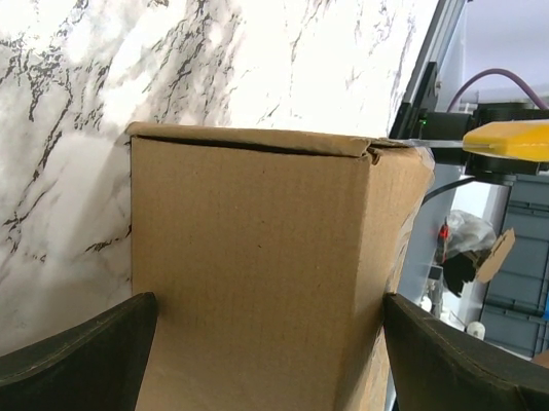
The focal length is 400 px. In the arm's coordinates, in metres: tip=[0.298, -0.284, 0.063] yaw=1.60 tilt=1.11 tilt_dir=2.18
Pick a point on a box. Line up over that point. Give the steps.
Box: at (271, 233)
Spot straight below the gripper: (265, 302)
Gap right in the picture: about -0.015 m
Gap up in the picture: about 0.032 m
Picture right, in the arm's axes = (cos(yaw), sin(yaw)) = (cos(1.60), sin(1.60)) = (-0.029, 1.000)
Picture up, in the arm's axes = (-sin(yaw), cos(yaw)) = (-1.000, -0.029)
Move = gap right * picture right + gap up * picture up = -0.015 * (-0.029, 1.000) + 0.032 * (-1.000, -0.029) = (-0.032, -0.016) m
Goal = tip + move = (0.298, -0.284) + (-0.032, -0.016) = (0.266, -0.300) m
Distance to move = sqrt((-0.032)^2 + (-0.016)^2) = 0.036 m
Already lined up (within 0.02 m)? 0.036 >= 0.02, so no
